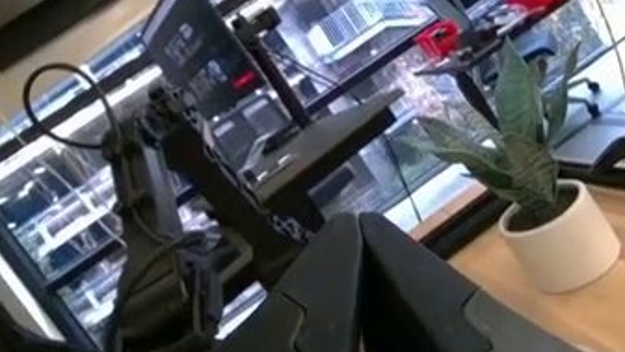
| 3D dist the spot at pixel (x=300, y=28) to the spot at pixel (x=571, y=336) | 10 ft |
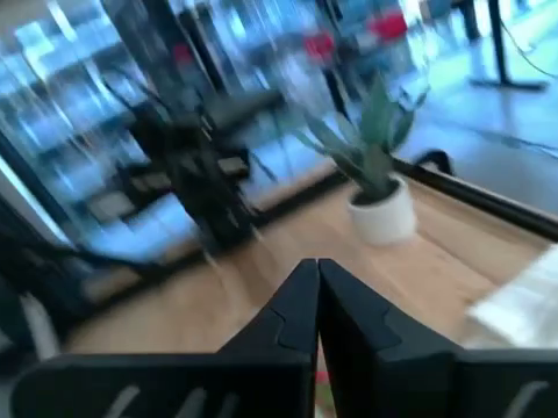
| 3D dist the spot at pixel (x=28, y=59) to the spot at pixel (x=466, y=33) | 13 ft |
